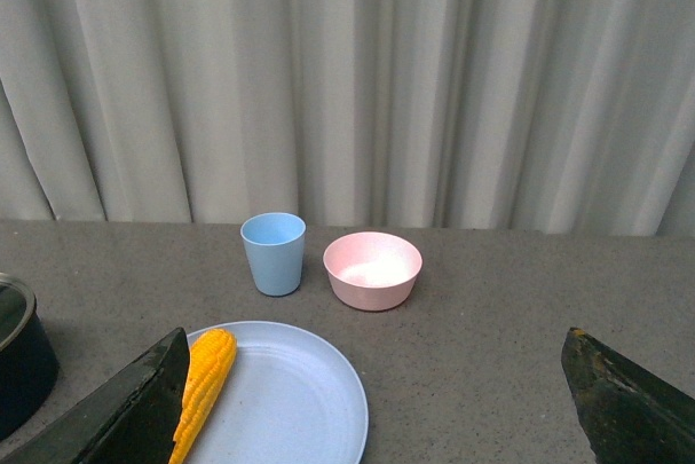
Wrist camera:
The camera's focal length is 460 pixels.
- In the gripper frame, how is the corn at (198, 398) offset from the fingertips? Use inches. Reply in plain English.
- In the gripper's own frame, the offset from the fingertips to the corn at (198, 398) is 4.7 in left, 9.5 in down and 7.4 in forward.
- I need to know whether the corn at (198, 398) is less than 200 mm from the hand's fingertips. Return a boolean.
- False
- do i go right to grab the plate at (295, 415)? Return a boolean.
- False
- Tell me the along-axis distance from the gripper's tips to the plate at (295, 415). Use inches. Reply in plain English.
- Looking down the gripper's axis, the fingertips are behind the plate at (295, 415) by 7.8 in.
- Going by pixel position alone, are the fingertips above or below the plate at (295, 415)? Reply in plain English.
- The fingertips appear above the plate at (295, 415) in the image.
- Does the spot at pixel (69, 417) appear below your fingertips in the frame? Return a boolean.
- True.
